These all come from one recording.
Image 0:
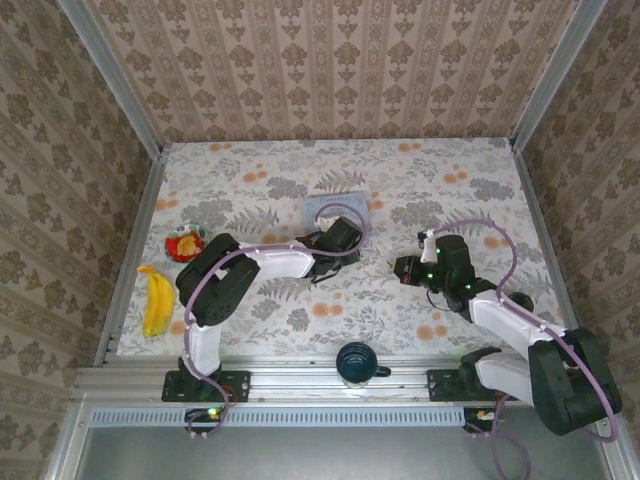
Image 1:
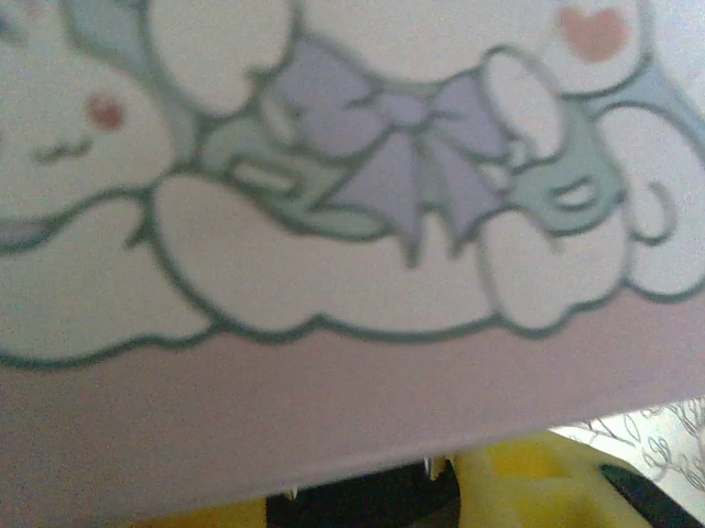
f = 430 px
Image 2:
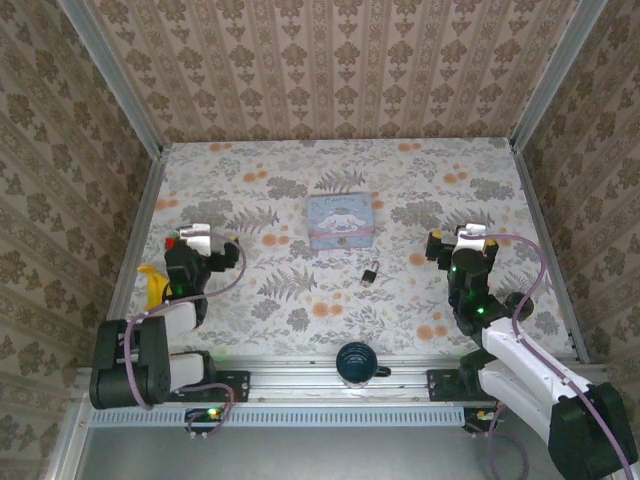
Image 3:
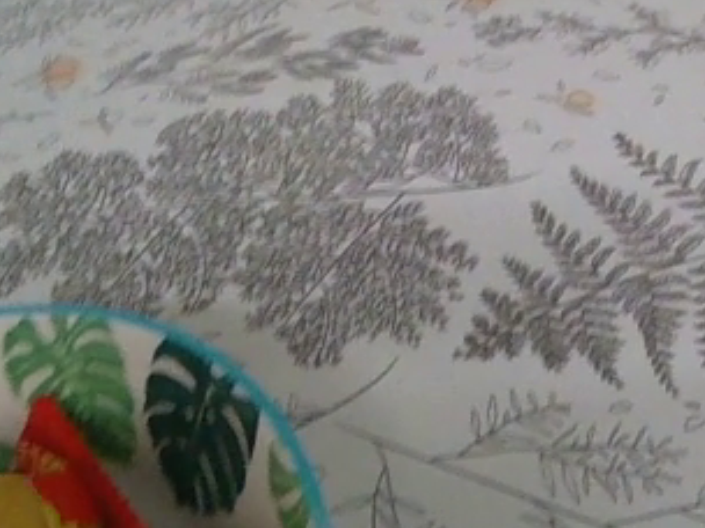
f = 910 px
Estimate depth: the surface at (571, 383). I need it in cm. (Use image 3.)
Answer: About 21.3 cm
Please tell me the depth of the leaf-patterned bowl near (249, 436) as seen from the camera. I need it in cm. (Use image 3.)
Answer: About 15.9 cm
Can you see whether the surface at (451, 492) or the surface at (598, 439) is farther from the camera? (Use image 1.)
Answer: The surface at (598, 439)
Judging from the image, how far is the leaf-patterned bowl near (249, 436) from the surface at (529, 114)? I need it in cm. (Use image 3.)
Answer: About 15.5 cm
